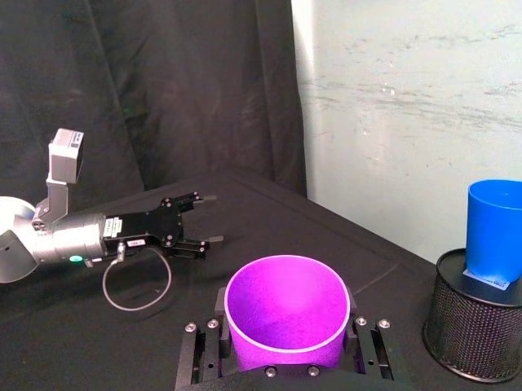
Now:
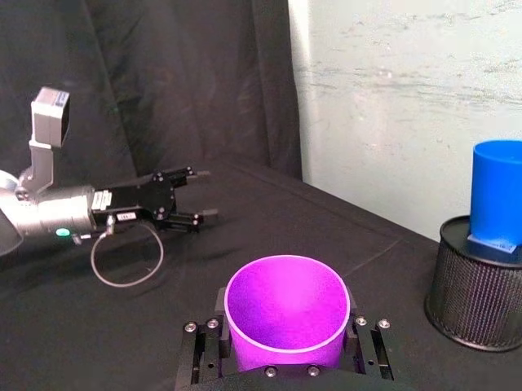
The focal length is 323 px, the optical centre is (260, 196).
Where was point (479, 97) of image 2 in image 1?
[481, 118]
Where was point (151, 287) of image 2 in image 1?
[159, 309]
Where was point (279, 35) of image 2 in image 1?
[283, 50]
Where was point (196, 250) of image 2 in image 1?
[203, 270]
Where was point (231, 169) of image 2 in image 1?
[236, 184]
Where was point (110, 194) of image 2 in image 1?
[120, 221]
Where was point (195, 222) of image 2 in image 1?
[202, 249]
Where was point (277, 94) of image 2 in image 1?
[282, 108]
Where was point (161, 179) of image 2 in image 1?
[168, 205]
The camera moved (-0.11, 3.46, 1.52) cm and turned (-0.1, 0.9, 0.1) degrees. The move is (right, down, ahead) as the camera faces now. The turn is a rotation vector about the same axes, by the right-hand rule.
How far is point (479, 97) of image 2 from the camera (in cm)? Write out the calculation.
Same point in image 1: (481, 118)
Lens distortion: small
Without the rotation = (481, 118) rotated by (0.1, -0.9, -0.1) degrees = (474, 118)
Shift in y = 118 - 97 = 21 px
Pixels from centre = 118 - 196 = -78 px
Depth = (focal length * move down - pixels from centre * move ahead) / shift = (323 * 3.46 - (-78) * 1.52) / 21 = (1117.58 - (-118.56)) / 21 = 1236.14 / 21 = 58.9 cm
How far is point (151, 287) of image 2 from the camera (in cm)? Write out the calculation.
Same point in image 1: (159, 309)
Lens distortion: small
Without the rotation = (159, 309) rotated by (0.1, -0.9, -0.1) degrees = (154, 309)
Shift in y = 309 - 287 = 22 px
Pixels from centre = 309 - 196 = 113 px
Depth = (focal length * move down - pixels from centre * move ahead) / shift = (323 * 3.46 - 113 * 1.52) / 22 = (1117.58 - 171.76) / 22 = 945.82 / 22 = 43.0 cm
